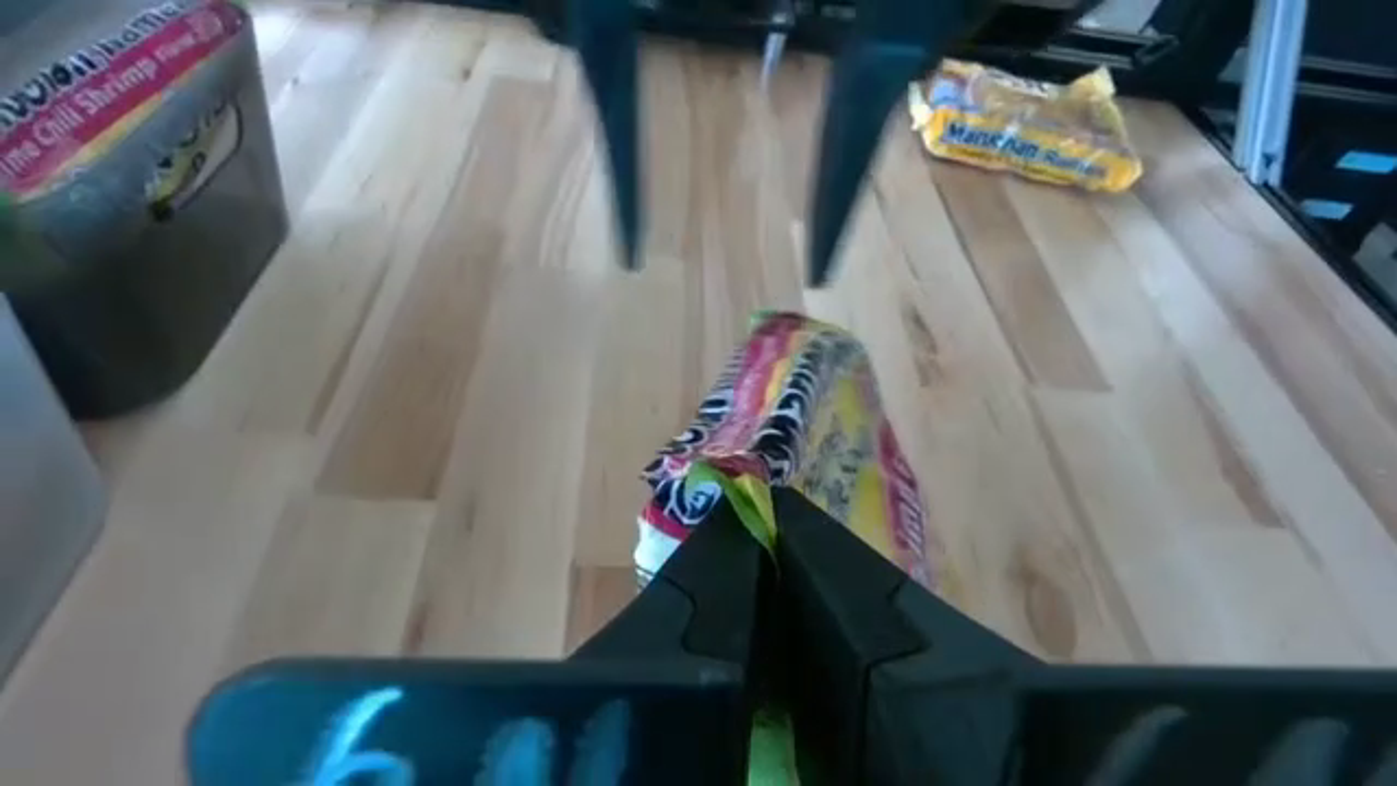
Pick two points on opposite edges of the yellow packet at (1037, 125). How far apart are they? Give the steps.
True span ≈ 12.5 cm
Endpoints: (914, 118), (1125, 131)
Span in pixels = sqrt((1125 - 914)^2 + (131 - 118)^2) = 211 px
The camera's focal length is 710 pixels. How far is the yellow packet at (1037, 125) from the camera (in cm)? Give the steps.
Distance from the camera = focal length * true span / span in pixels = 710 * 12.5 / 211 = 42.1 cm
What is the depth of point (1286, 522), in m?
0.268
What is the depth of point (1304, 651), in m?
0.232
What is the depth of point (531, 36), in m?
0.452
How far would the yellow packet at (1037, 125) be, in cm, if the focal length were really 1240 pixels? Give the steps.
Distance from the camera = focal length * true span / span in pixels = 1240 * 12.5 / 211 = 73.5 cm
